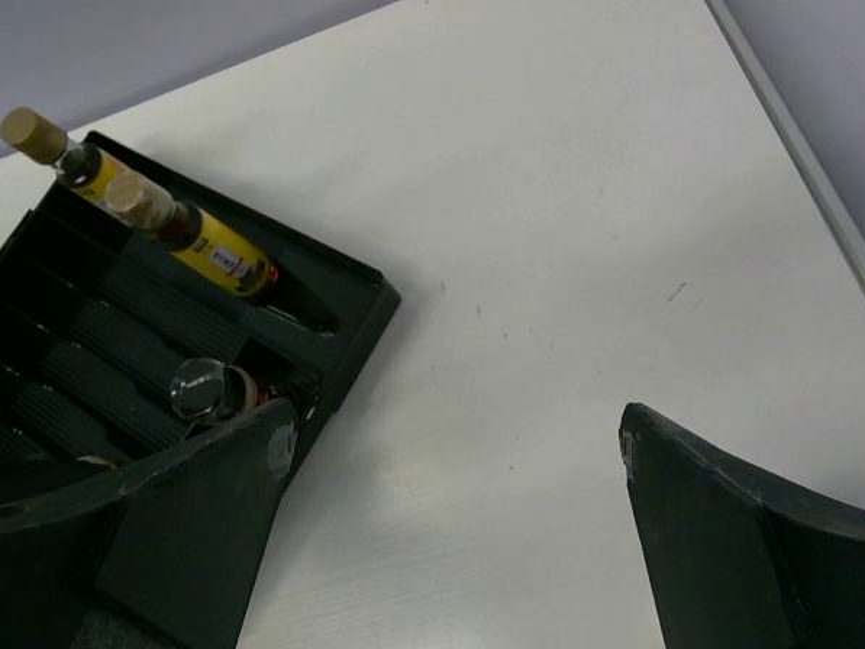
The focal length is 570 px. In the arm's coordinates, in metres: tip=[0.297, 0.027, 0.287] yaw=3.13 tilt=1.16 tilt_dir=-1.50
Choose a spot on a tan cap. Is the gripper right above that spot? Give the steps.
Tan cap: at (26, 131)
Going straight down, the gripper lands at: (547, 474)
Gap right in the picture ≈ -0.318 m
Gap up in the picture ≈ 0.211 m
Picture right, in the arm's axes = (cos(yaw), sin(yaw)) = (cos(3.13), sin(3.13)) = (-1.000, 0.012)
Picture up, in the arm's axes = (-sin(yaw), cos(yaw)) = (-0.012, -1.000)
Move = gap right × picture right + gap up × picture up = -0.318 × (-1.000, 0.012) + 0.211 × (-0.012, -1.000) = (0.315, -0.215) m
Goal = tip + move = (0.297, 0.027) + (0.315, -0.215) = (0.612, -0.188) m
Distance to move = √(0.315² + (-0.215)²) = 0.381 m
Lined up (within 0.02 m)? 0.381 ≥ 0.02, so no
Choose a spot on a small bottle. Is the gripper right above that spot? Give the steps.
Small bottle: at (181, 228)
Going straight down, the gripper lands at: (547, 474)
Gap right in the picture ≈ -0.227 m
Gap up in the picture ≈ 0.153 m
Picture right, in the arm's axes = (cos(yaw), sin(yaw)) = (cos(3.13), sin(3.13)) = (-1.000, 0.012)
Picture up, in the arm's axes = (-sin(yaw), cos(yaw)) = (-0.012, -1.000)
Move = gap right × picture right + gap up × picture up = -0.227 × (-1.000, 0.012) + 0.153 × (-0.012, -1.000) = (0.225, -0.156) m
Goal = tip + move = (0.297, 0.027) + (0.225, -0.156) = (0.522, -0.129) m
Distance to move = √(0.225² + (-0.156)²) = 0.274 m
Lined up (within 0.02 m)? 0.274 ≥ 0.02, so no
